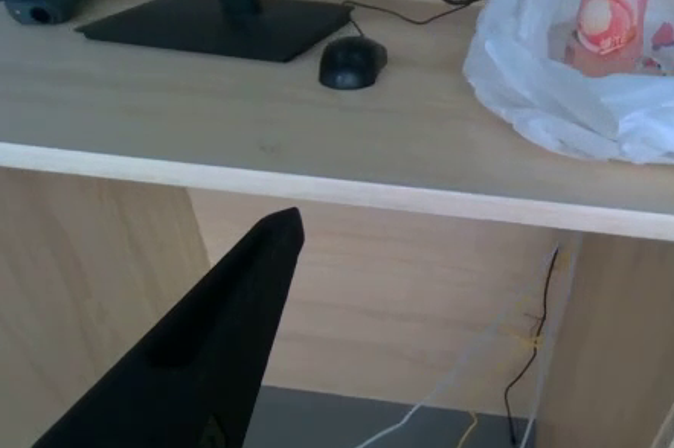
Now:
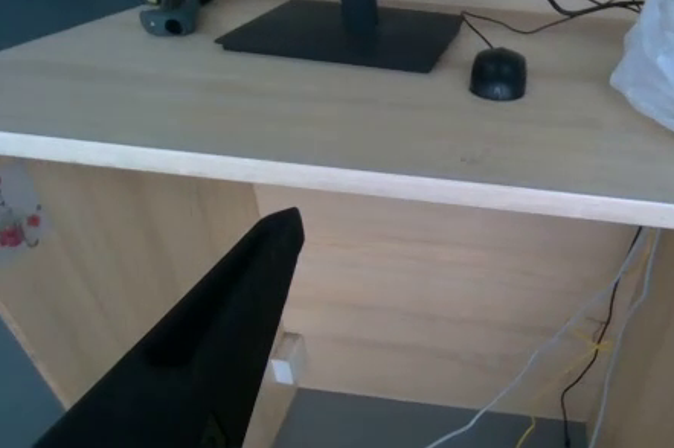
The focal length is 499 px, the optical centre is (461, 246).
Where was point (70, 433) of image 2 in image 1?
on the gripper
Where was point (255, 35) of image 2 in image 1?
[121, 24]
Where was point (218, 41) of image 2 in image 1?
[79, 30]
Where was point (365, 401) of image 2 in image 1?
[311, 397]
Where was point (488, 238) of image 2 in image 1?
[416, 233]
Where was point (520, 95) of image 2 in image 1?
[369, 84]
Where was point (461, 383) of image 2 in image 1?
[405, 379]
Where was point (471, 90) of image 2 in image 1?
[320, 80]
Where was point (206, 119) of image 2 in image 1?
[19, 107]
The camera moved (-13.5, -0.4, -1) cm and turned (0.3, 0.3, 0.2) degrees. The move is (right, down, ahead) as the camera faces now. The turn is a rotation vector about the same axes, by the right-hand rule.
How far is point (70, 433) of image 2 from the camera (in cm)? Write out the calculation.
In image 1: it moves with the camera, so can't triangulate
Depth by eye: about 6.6 cm
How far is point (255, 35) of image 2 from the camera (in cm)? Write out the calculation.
In image 1: (121, 24)
Lens distortion: small
Without the rotation = (121, 24) rotated by (-0.3, -0.3, -0.2) degrees = (117, 28)
Shift in x = 117 - 255 = -138 px
Pixels from centre = 117 - 461 = -344 px
Depth = (focal length * move right - pixels from centre * move ahead) / shift = (499 * (-13.5) - (-344) * (-1)) / (-138) = (-6736.5 - 344) / (-138) = -7080.5 / (-138) = 51.3 cm
